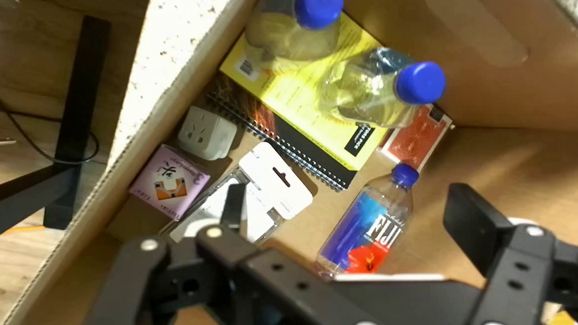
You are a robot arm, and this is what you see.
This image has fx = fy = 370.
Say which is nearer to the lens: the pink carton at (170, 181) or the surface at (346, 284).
the surface at (346, 284)
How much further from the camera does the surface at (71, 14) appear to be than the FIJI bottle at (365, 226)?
roughly 26.6 in
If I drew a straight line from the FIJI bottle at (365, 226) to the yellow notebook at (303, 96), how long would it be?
roughly 6.9 in
